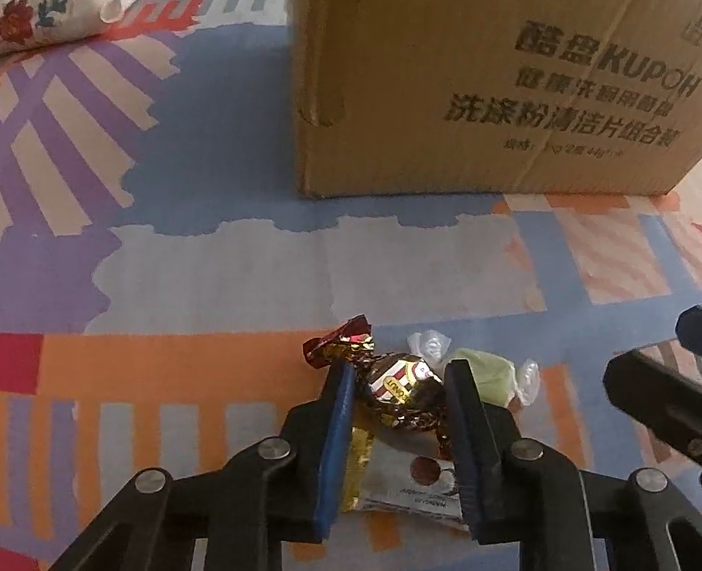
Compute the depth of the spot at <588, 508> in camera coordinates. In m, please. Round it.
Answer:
About 0.06 m.
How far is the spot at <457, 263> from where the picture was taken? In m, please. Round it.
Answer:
The depth is 0.17 m.
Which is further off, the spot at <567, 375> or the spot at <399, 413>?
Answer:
That would be the spot at <567, 375>.
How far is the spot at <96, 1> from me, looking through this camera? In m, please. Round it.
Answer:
0.21 m or so.
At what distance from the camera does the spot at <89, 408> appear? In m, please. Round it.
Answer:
0.12 m.
